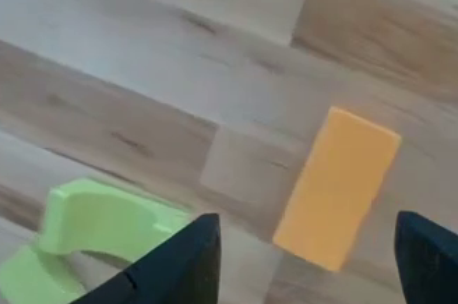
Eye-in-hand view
remaining fingertip advance to the orange block located at 355,145?
around 69 mm

how far left-right is the yellow-green block located at 35,280 relative to the hand
left: 127 mm

How far does the hand have to reach forward to get level with the yellow-green block located at 35,280?
around 89 mm

Whether the orange block located at 355,145 is to the gripper's right. (Y/N)
Y

In the wrist cam view, is the yellow-green block located at 35,280 up or down from where the gripper points, and by how much?
down: 80 mm

